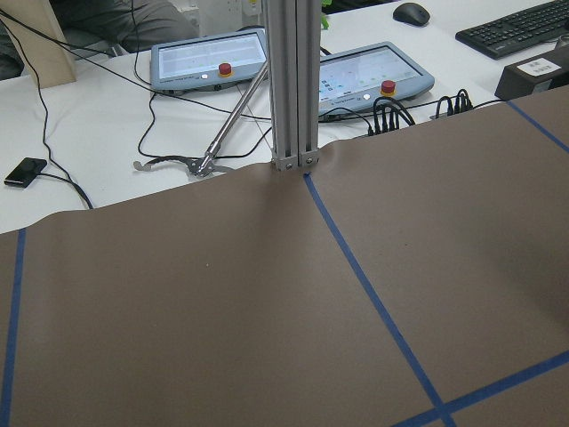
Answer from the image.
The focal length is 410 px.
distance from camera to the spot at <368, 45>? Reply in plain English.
From the lens, the spot at <368, 45> is about 101.3 centimetres away.
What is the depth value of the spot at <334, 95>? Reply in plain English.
Along the camera's viewing axis, the spot at <334, 95> is 88.6 centimetres out.
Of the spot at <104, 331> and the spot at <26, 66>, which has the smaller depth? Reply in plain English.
Comparing how far the spot at <104, 331> and the spot at <26, 66> are from the camera, the nearer is the spot at <104, 331>.
